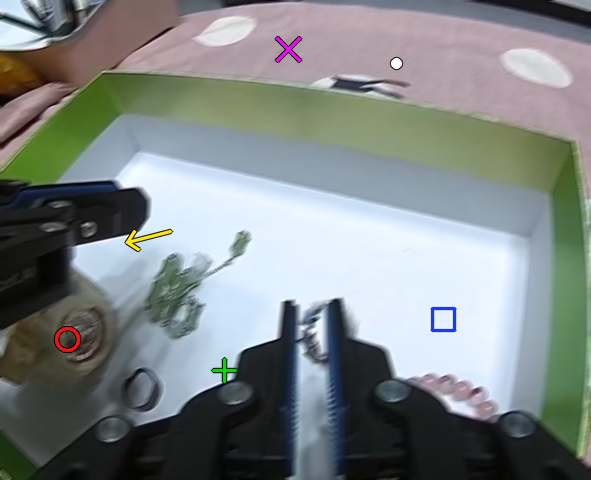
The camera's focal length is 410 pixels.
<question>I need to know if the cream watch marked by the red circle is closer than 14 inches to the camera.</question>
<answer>Yes</answer>
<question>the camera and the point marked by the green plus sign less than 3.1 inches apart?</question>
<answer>No</answer>
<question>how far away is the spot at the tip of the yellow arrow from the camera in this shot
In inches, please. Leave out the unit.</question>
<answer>9.1</answer>
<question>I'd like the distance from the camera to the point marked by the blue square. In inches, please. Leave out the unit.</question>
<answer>7.2</answer>
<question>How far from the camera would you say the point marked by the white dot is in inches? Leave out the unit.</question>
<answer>12.7</answer>
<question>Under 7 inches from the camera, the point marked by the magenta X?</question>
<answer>No</answer>
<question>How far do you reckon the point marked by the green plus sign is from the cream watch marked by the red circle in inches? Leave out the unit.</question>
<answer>3.0</answer>
